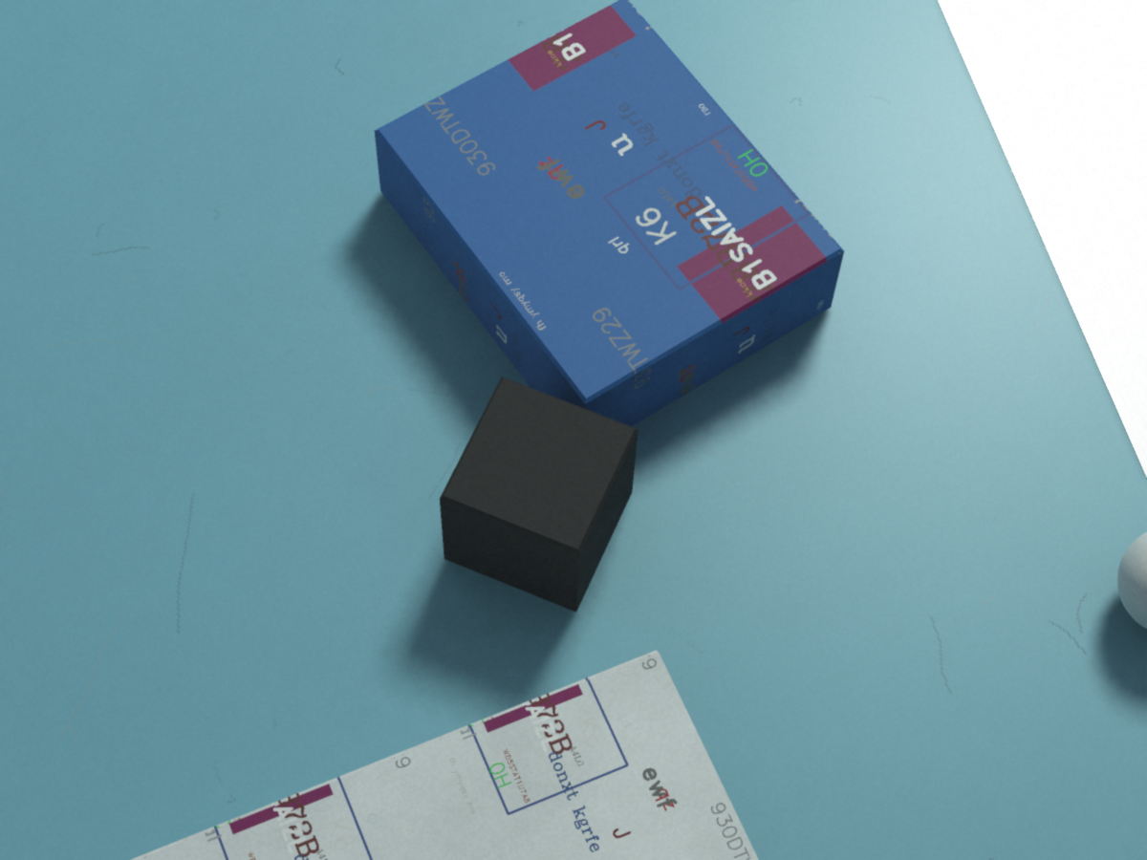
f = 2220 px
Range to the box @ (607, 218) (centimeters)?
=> 54
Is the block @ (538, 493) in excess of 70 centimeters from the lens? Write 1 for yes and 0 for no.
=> 0
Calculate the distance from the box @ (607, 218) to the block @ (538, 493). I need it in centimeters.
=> 8
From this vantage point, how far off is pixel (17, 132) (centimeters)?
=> 58
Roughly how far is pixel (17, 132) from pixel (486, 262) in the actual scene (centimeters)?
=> 14
